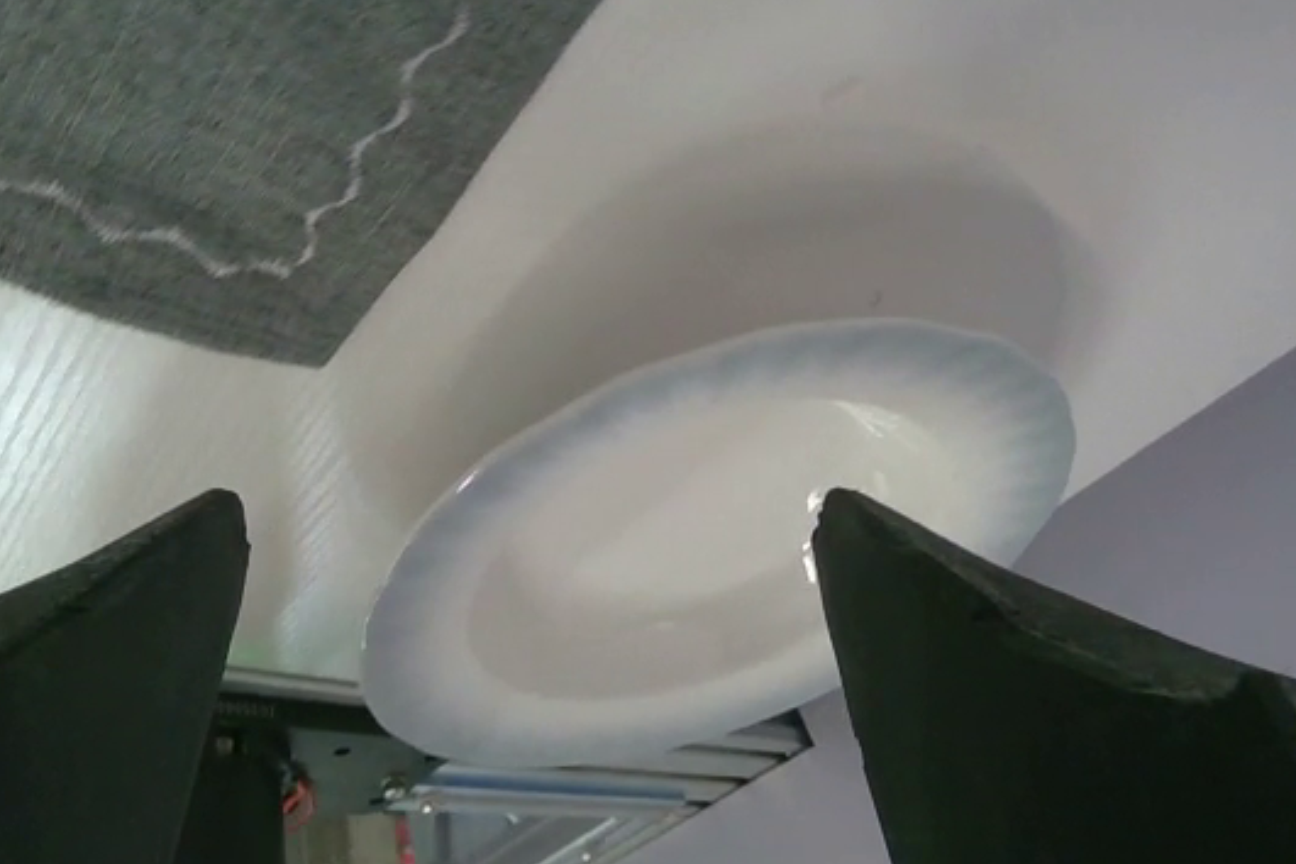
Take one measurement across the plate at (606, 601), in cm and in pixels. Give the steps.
Actual span ≈ 18.9 cm
Edge pixels: (364, 672), (1066, 404)
Span in pixels = √((1066 − 364)² + (672 − 404)²) = 751 px
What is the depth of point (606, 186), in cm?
20.4
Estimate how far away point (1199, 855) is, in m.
0.064
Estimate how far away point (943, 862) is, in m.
0.103
